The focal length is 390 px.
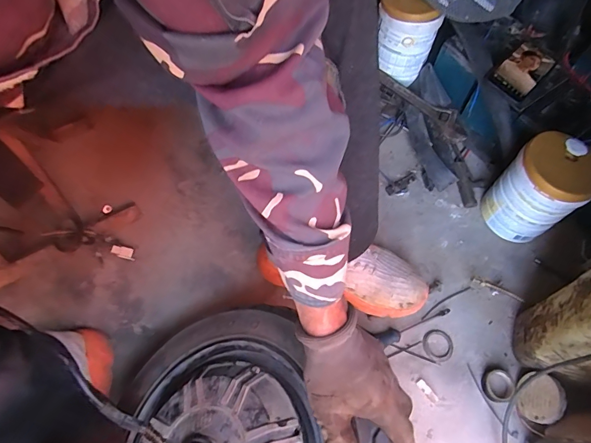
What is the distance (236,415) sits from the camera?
41.4cm

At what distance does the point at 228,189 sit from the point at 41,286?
0.332 m

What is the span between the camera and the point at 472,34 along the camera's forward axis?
29.16 inches

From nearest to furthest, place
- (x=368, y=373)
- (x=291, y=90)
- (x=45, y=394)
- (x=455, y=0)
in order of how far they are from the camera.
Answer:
(x=291, y=90) → (x=368, y=373) → (x=45, y=394) → (x=455, y=0)

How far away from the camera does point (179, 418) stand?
0.444 metres

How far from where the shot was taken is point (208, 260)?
0.685 m

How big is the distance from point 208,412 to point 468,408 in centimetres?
38.3

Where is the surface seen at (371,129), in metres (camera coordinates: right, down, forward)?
(0.084, -0.101, 0.427)

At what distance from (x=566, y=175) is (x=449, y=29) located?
380 mm

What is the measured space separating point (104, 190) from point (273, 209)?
0.518m

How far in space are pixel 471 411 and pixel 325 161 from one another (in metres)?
0.478

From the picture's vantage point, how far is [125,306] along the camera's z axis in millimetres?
649

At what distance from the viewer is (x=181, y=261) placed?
2.244ft

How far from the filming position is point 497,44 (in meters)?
0.750

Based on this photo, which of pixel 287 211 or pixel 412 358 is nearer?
pixel 287 211

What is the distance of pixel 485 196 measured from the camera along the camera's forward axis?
0.709m

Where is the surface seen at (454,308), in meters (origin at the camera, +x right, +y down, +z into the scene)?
(0.268, 0.146, 0.637)

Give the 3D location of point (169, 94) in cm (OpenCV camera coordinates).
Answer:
(-13.1, -13.4, 42.6)

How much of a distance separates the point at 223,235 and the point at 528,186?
511 millimetres

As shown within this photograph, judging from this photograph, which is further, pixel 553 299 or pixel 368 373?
pixel 553 299

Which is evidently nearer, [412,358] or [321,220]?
[321,220]

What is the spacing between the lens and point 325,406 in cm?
34.4

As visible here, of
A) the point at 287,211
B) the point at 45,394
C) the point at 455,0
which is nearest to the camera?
the point at 287,211
